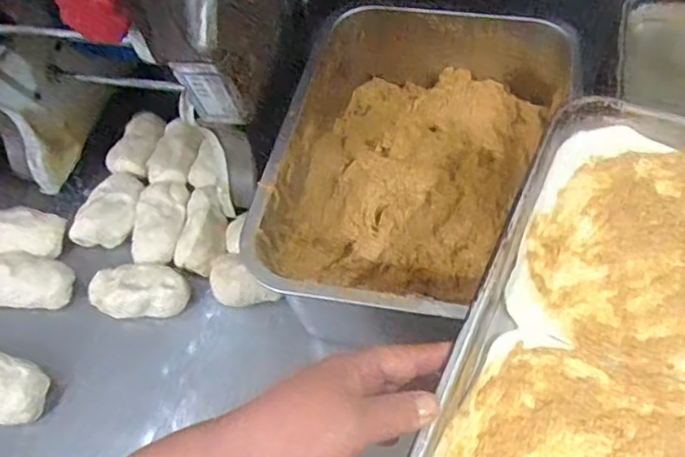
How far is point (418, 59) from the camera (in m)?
0.537
